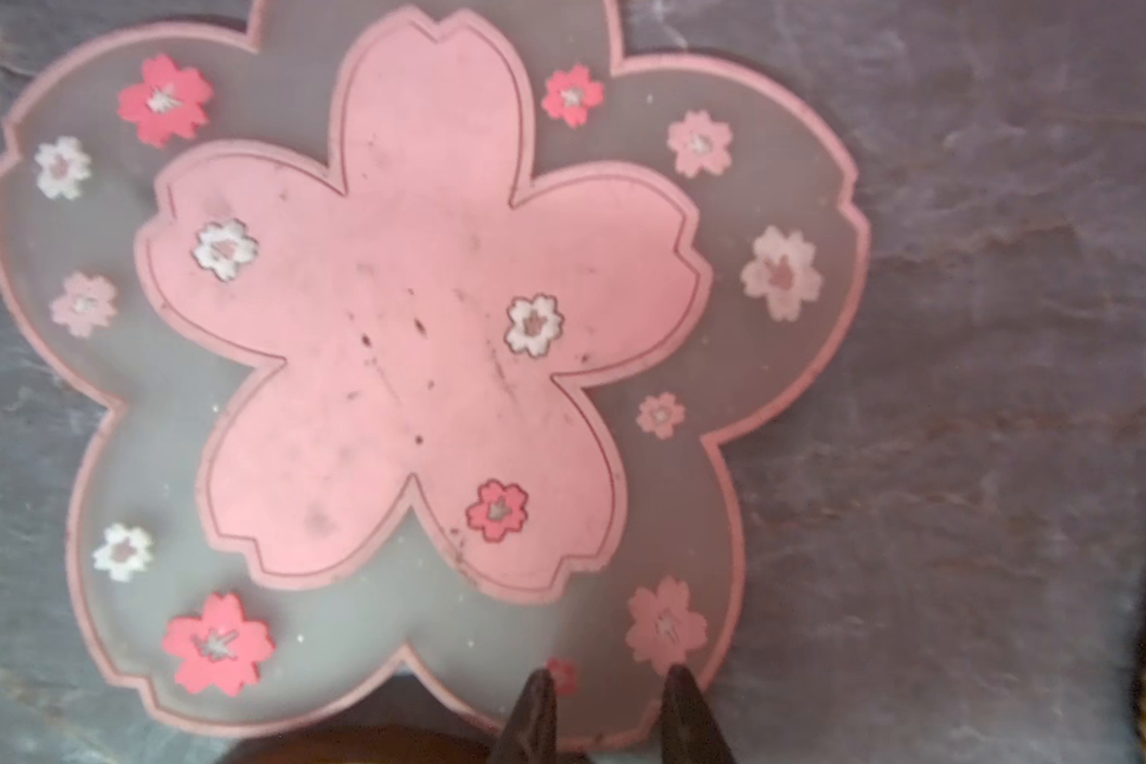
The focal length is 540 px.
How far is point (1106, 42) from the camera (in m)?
0.101
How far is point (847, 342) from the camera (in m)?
0.101
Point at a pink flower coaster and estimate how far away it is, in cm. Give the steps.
Location: (464, 281)
Edge pixels: (30, 338), (841, 338)
Size in the image = 841 − 30 = 811 px
Real size ≈ 14.8 cm
Depth = focal length × real size / size in the image = 540 × 14.8 / 811 = 9.9 cm
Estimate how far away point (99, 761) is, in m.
0.099
